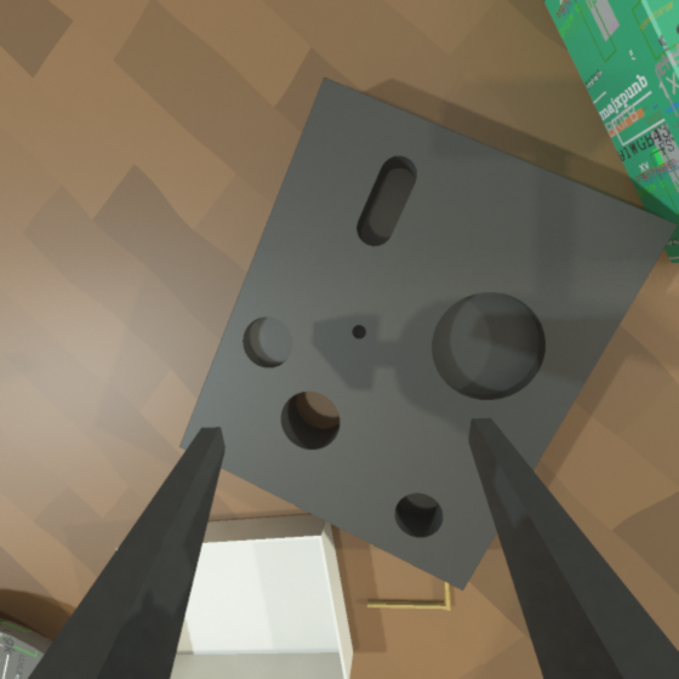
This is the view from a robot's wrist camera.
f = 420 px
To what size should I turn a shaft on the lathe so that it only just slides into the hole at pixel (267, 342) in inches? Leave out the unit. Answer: 1.0
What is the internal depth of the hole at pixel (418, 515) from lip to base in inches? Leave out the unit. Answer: 0.8
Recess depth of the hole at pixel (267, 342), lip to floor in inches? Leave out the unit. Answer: 0.3
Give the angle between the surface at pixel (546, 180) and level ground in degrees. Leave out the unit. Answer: 0
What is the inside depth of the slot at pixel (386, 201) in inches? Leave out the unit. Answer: 0.9
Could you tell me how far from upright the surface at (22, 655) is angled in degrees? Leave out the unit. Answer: 90
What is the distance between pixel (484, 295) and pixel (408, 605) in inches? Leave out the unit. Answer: 7.5
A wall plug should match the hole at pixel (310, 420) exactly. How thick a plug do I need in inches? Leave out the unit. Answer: 1.2
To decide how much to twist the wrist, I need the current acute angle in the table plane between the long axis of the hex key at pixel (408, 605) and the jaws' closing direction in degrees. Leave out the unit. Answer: 4
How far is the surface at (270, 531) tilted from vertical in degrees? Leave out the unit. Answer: 0
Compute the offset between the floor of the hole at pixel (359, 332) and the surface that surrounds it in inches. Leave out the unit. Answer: 0.3
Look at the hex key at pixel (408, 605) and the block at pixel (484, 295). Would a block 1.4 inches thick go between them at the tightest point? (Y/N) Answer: N
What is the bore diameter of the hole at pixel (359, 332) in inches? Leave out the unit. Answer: 0.3
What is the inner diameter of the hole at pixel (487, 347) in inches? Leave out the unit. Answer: 2.0
